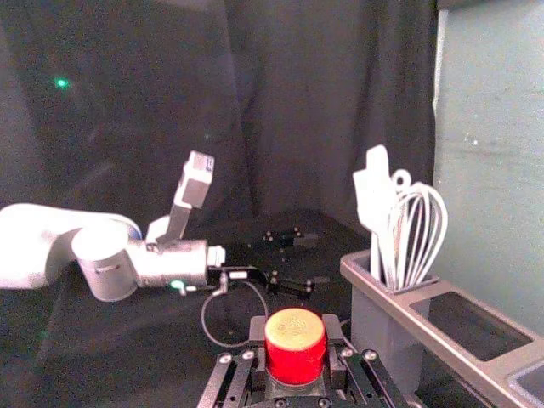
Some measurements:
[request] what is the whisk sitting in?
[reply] the grey and brown holder on the right
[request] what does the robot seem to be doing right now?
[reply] gripping a round object
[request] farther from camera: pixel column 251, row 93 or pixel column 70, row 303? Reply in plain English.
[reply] Pixel column 251, row 93 sits farther back.
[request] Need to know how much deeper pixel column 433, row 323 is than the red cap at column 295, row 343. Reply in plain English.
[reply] My estimate is 13.2 centimetres.
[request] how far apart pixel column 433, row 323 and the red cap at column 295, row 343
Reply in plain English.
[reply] Roughly 18.2 centimetres.
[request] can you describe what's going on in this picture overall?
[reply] a gripper at the bottom of the view has a red, round object with a tan top between its fingers. a white robot arm reaches in from the left in front of a dark curtain. on the right there's a grey and brown holder with a white whisk and another white utensil standing in it.
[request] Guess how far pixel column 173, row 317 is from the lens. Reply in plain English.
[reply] Roughly 50.4 centimetres from the viewpoint.
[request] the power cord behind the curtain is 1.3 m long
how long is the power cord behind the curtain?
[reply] 1.3 m
